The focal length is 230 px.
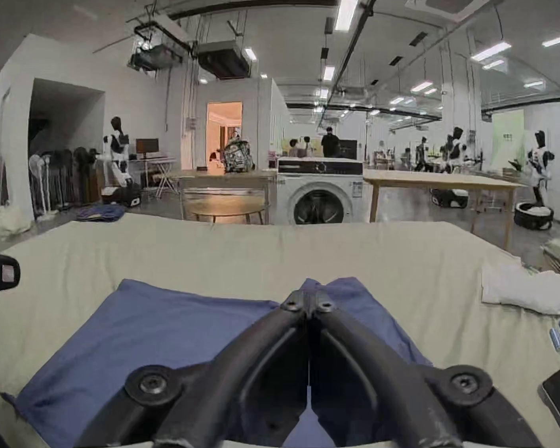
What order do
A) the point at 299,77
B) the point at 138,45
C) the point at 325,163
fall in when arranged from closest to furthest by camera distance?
the point at 325,163 < the point at 138,45 < the point at 299,77

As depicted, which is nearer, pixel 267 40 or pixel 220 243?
pixel 220 243

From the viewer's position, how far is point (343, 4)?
89.71 inches

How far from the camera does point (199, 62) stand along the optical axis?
442.6cm

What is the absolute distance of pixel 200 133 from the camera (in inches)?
243.42

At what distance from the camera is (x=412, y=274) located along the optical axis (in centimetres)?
55.3

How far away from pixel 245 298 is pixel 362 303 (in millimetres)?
262

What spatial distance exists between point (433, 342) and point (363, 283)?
0.246m

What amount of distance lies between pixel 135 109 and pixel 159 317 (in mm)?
6064

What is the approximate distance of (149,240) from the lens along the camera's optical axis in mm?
791

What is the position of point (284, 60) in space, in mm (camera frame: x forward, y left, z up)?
(6699, -25, 5847)

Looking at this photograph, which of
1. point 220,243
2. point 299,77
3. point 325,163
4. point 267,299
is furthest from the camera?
point 299,77

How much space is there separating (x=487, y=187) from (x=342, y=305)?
6.018 feet

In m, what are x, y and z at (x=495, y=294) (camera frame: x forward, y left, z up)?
(0.361, -0.510, -0.199)

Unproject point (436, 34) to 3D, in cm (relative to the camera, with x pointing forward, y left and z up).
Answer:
(408.4, -482.5, 587.6)

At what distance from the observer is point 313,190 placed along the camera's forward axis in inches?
58.57

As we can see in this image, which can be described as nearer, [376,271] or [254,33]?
[376,271]

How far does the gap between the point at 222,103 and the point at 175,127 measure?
5.153 feet

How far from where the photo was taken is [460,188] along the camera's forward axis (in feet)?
4.415

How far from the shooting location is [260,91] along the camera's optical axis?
5702 mm

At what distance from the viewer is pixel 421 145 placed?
5.474m

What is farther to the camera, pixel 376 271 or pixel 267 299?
pixel 376 271

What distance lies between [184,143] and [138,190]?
283.7 cm
